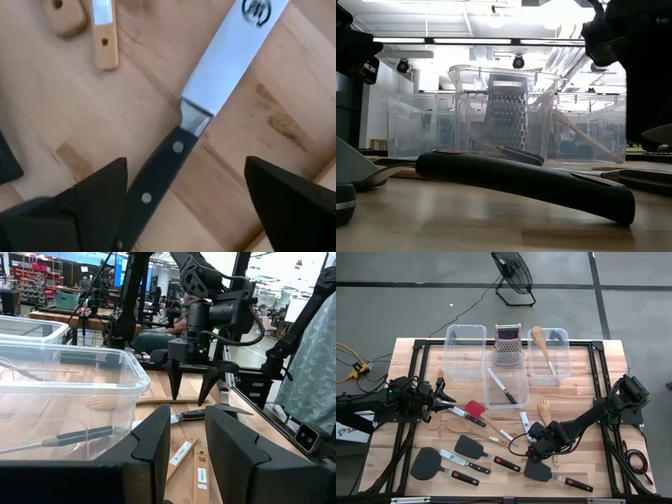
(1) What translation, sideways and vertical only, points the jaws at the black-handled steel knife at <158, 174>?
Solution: Left 1.6 centimeters, down 1.9 centimeters.
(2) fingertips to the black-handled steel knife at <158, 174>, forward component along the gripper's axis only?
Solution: About 2.0 centimeters.
